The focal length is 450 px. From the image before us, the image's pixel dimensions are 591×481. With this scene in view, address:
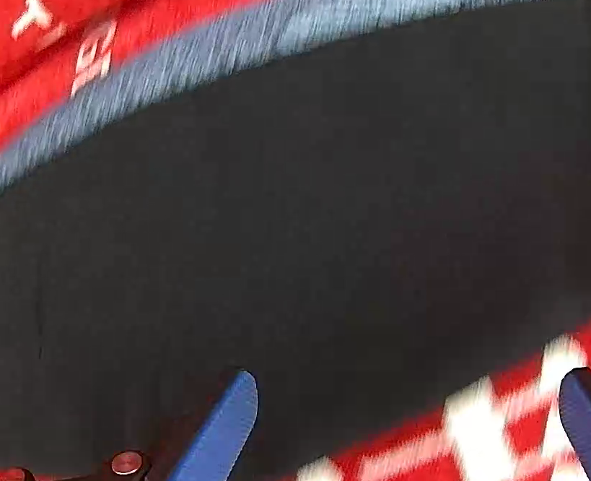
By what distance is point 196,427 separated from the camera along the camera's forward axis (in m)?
0.09

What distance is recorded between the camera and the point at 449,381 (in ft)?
0.51

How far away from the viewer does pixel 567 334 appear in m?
0.14

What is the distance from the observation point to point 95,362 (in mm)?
204

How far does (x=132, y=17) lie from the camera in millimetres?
242

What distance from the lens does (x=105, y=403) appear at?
19.8 cm

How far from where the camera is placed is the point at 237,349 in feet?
0.59

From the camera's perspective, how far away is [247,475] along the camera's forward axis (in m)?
0.17

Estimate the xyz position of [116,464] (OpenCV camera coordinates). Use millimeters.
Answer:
(-40, 46, 80)

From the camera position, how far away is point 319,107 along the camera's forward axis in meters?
0.19
